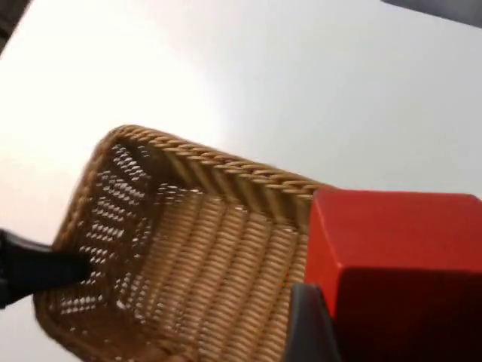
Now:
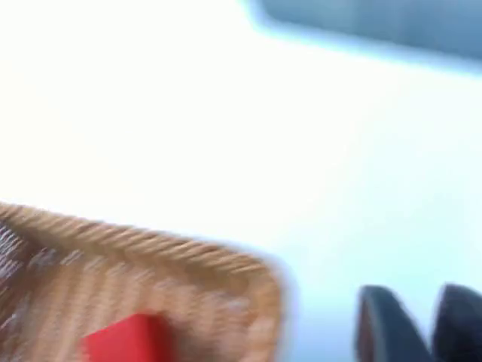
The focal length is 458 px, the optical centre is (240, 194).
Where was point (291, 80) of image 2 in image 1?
[449, 39]
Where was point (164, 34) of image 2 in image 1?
out of view
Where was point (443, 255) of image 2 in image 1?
out of view
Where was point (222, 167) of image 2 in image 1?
[354, 124]
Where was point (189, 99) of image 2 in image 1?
[328, 46]
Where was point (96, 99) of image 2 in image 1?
[229, 36]
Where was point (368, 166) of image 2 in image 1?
out of view
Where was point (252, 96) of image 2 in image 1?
[401, 51]
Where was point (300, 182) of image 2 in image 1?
[442, 153]
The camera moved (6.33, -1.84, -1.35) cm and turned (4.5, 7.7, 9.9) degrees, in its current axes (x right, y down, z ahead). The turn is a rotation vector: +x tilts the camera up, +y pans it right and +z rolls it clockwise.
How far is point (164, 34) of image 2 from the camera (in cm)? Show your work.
Same point in image 1: out of view, so can't triangulate
Depth by eye ≈ 59.4 cm
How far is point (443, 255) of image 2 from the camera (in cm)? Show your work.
Same point in image 1: out of view, so can't triangulate
Depth by eye ≈ 42.3 cm
